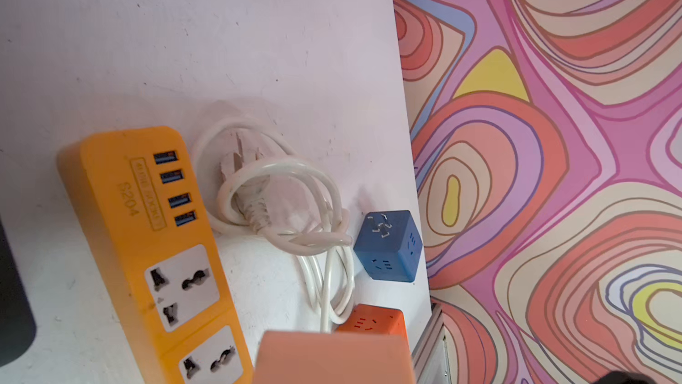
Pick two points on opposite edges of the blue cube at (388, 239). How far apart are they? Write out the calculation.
Actual size ~ 8.0 cm
Edge pixels: (385, 279), (391, 211)
Size in pixels = sqrt((391 - 385)**2 + (279 - 211)**2) = 68 px
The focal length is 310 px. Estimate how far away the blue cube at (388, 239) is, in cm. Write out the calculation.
Depth = focal length * actual size / size in pixels = 310 * 8.0 / 68 = 36.5 cm
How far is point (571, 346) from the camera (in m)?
0.54
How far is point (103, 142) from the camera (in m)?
0.14
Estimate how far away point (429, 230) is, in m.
0.63
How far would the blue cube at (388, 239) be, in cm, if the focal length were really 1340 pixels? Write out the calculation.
Depth = focal length * actual size / size in pixels = 1340 * 8.0 / 68 = 157.6 cm
